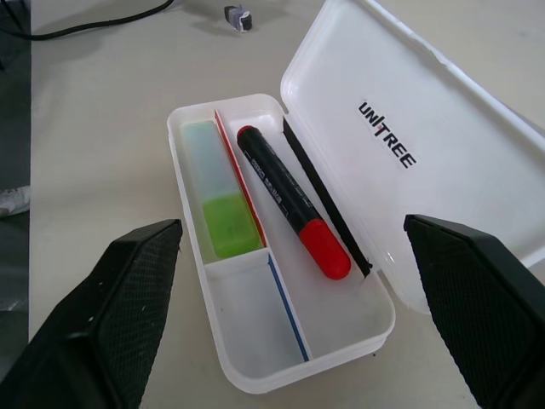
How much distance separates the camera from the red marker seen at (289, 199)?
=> around 21 cm
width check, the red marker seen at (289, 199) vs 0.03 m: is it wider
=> no
